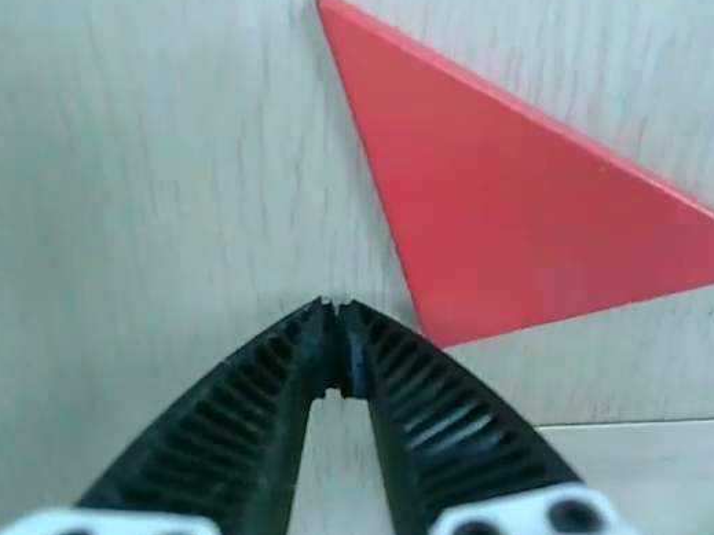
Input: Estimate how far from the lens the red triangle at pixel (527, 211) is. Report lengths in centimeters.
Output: 12 centimeters
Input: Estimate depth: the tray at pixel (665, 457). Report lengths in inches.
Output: 6 inches
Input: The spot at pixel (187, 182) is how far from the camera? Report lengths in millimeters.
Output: 121 millimeters
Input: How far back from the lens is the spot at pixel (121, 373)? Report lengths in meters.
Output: 0.15 meters
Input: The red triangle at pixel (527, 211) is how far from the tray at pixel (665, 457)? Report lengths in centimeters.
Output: 8 centimeters
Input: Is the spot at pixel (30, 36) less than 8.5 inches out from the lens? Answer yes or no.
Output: yes
